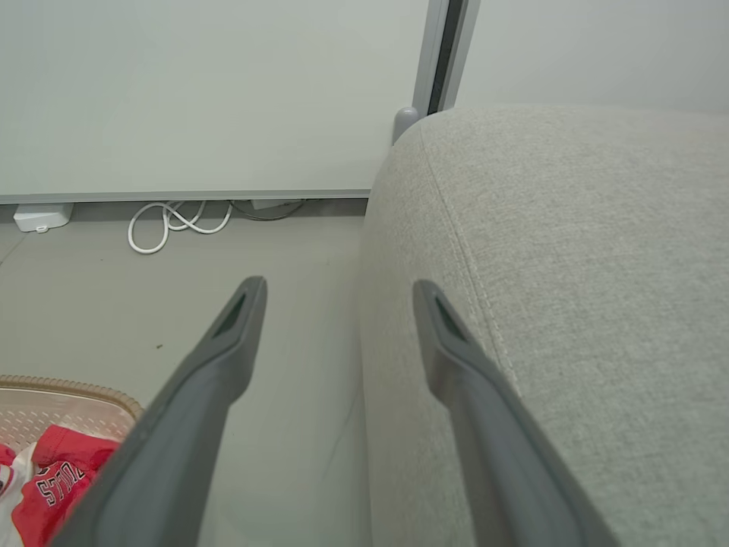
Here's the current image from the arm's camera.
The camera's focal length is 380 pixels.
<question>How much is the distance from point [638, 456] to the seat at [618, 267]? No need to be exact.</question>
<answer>0.09 meters</answer>
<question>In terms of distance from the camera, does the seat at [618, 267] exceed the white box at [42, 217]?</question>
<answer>No</answer>
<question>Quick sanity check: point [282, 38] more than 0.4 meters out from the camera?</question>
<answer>Yes</answer>
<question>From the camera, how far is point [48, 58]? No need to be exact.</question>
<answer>0.49 meters</answer>
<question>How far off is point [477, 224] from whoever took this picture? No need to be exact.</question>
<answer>0.23 meters</answer>
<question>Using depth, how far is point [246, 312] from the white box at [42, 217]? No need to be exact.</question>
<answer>0.85 meters</answer>
